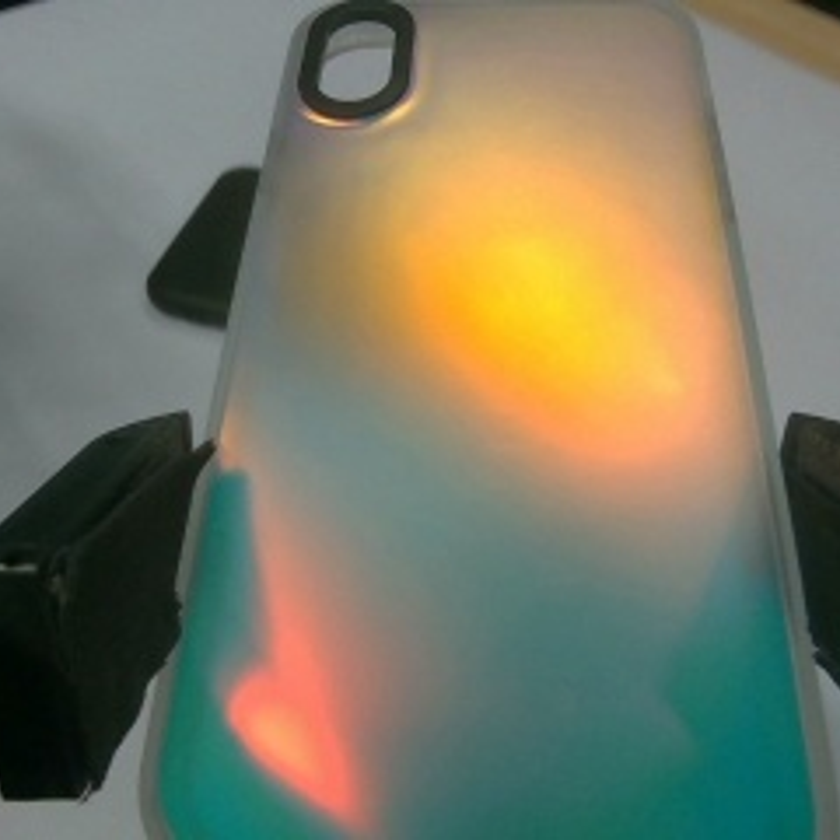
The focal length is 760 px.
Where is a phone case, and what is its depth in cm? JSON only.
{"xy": [495, 649], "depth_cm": 7.5}
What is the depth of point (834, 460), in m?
0.08
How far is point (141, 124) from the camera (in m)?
0.33
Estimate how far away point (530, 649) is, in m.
0.07
